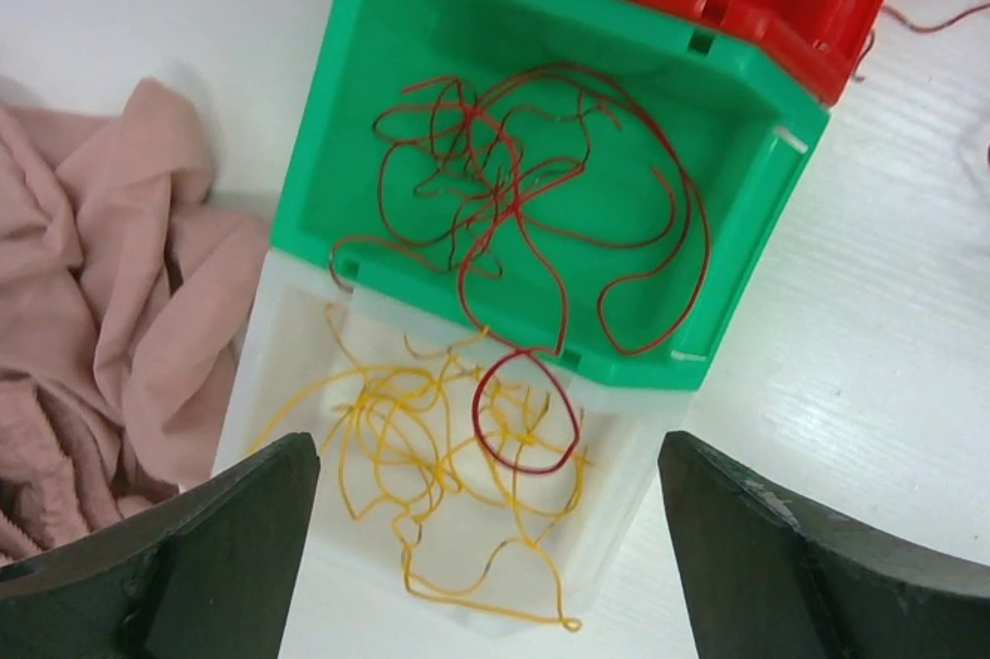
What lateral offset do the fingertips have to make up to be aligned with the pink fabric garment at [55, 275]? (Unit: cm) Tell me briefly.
21.0 cm left to line up with the pink fabric garment at [55, 275].

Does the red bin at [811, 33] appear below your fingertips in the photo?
No.

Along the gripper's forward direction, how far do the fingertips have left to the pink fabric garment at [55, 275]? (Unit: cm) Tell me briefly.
15.0 cm from the fingertips.

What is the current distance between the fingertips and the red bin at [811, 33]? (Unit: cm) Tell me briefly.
About 19.1 cm straight-line.

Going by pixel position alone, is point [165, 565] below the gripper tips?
Yes.

